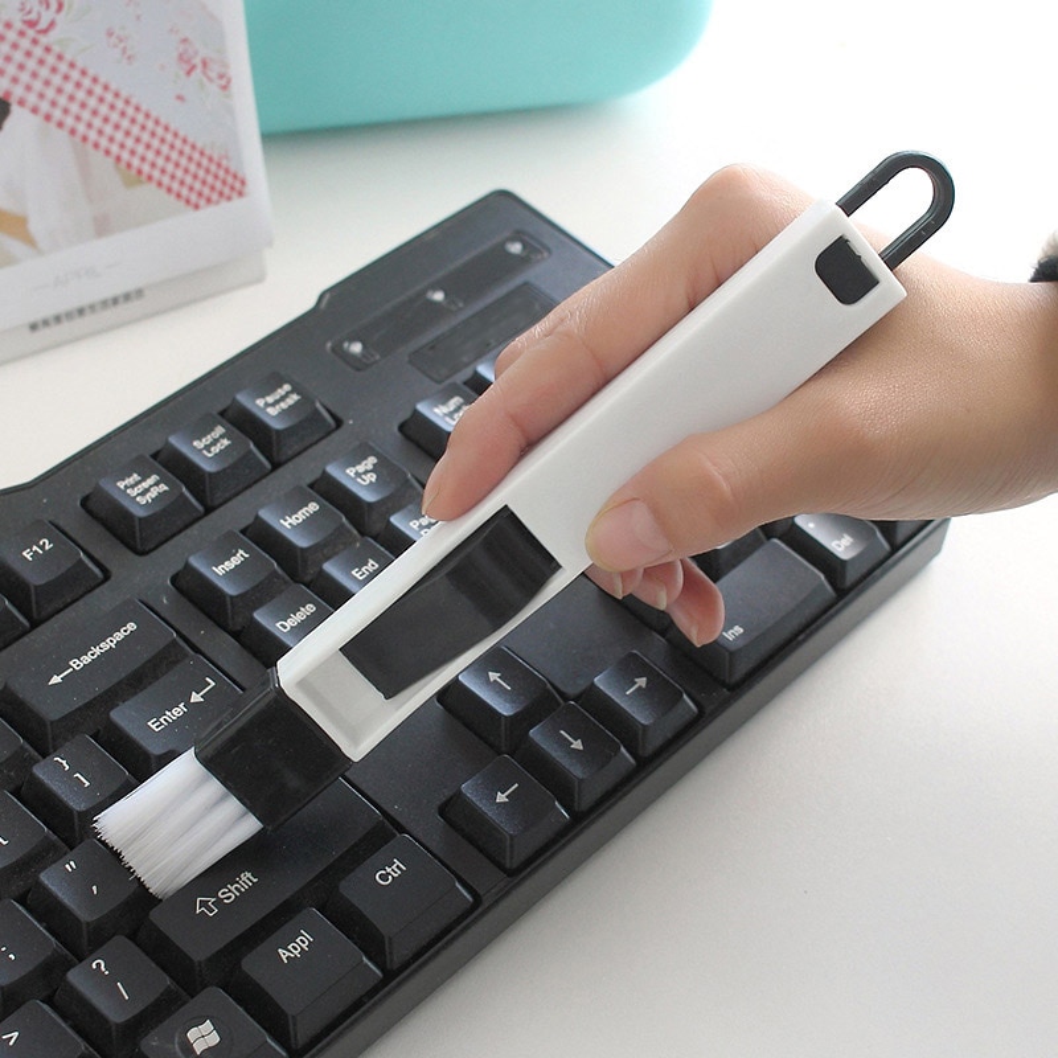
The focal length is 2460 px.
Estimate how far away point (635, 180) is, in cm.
63.0
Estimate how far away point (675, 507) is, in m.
0.430
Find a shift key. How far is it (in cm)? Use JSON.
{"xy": [262, 888], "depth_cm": 44.9}
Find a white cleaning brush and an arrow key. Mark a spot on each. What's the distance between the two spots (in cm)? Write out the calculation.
White cleaning brush: pixel (513, 538), depth ≈ 43.7 cm
Arrow key: pixel (505, 813), depth ≈ 46.0 cm
Difference across the image ≈ 5.1 cm
Depth difference = 46.0 − 43.7 = 2.3 cm
Distance = √(difference across the image² + depth difference²) = √(5.1² + 2.3²) = 5.6 cm
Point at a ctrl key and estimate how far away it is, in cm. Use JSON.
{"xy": [398, 902], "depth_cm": 44.7}
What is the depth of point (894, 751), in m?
0.496
